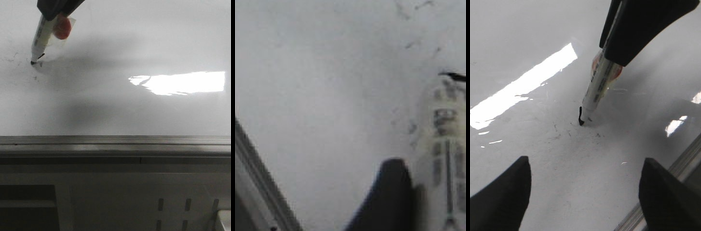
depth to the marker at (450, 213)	3.9 inches
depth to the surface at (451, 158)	4.7 inches
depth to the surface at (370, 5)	8.3 inches
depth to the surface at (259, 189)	10.2 inches
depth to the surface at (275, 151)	10.0 inches
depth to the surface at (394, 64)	8.3 inches
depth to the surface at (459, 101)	7.0 inches
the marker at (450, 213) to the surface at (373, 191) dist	0.5 inches
